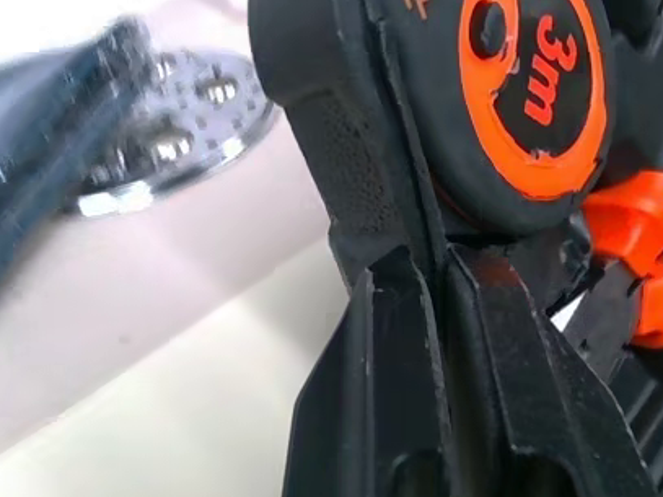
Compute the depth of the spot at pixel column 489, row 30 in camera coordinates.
It's roughly 10 cm from the lens.
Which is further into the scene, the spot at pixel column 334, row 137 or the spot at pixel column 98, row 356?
The spot at pixel column 98, row 356, by depth.
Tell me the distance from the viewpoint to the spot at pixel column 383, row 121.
About 9 cm.
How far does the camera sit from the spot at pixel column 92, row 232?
Its depth is about 30 cm.
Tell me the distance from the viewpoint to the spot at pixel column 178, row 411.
Around 20 cm.
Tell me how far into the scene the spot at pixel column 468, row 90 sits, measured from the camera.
The depth is 10 cm.
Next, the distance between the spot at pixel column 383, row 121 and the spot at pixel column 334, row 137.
I get 1 cm.
